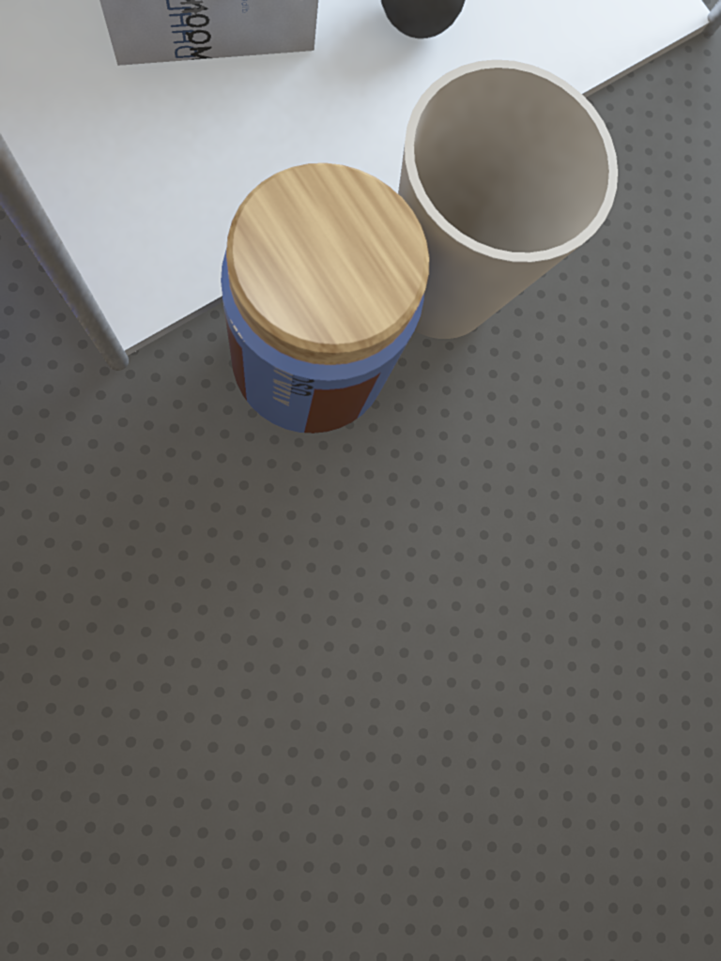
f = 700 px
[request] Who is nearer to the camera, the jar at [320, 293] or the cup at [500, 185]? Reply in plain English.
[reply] The jar is in front.
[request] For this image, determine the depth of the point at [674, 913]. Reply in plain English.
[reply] Around 11.3 in.
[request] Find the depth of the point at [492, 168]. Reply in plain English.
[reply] 10.8 in.
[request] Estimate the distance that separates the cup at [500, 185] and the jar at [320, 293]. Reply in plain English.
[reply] It comes to 4.7 in.
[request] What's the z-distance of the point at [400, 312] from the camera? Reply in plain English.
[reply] The depth is 8.1 in.
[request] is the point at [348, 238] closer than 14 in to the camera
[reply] yes
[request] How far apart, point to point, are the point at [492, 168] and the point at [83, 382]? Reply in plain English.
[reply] Estimated: 7.3 in.
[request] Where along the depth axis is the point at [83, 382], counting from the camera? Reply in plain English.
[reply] Its depth is about 11.4 in.
